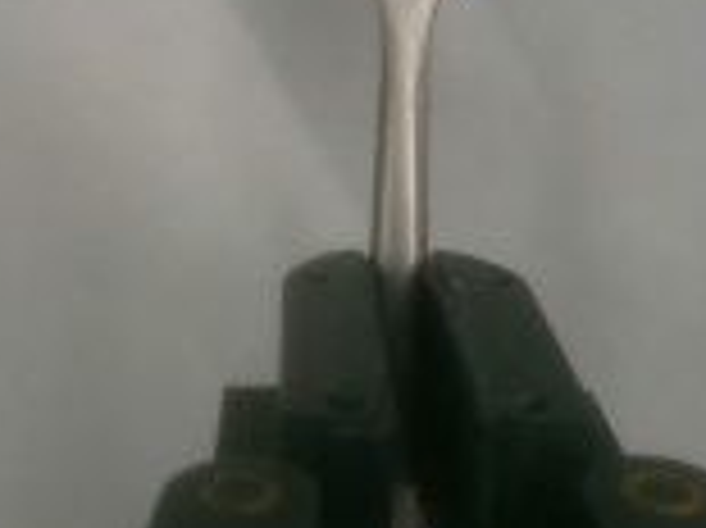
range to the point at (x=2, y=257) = 13.4 cm
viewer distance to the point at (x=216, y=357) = 13.7 cm
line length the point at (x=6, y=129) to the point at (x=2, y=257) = 1.8 cm
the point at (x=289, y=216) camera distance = 13.7 cm
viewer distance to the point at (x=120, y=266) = 13.6 cm
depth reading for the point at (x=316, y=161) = 13.7 cm
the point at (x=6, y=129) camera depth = 13.4 cm
